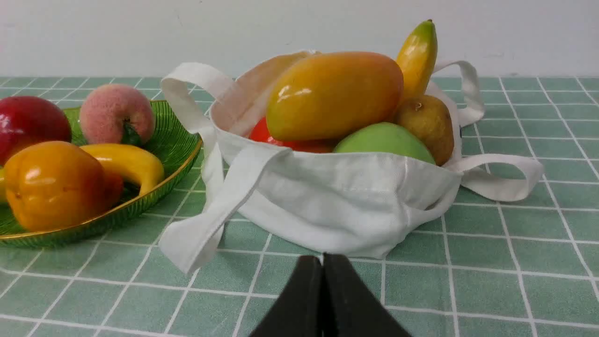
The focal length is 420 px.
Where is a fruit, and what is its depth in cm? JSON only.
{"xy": [335, 92], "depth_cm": 28.6}
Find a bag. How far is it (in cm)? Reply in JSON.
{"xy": [342, 202], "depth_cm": 28.3}
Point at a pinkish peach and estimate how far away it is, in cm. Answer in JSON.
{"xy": [115, 106], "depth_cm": 42.5}
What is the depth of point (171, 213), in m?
0.369
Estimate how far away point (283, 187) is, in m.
0.281
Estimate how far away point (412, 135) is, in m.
0.329
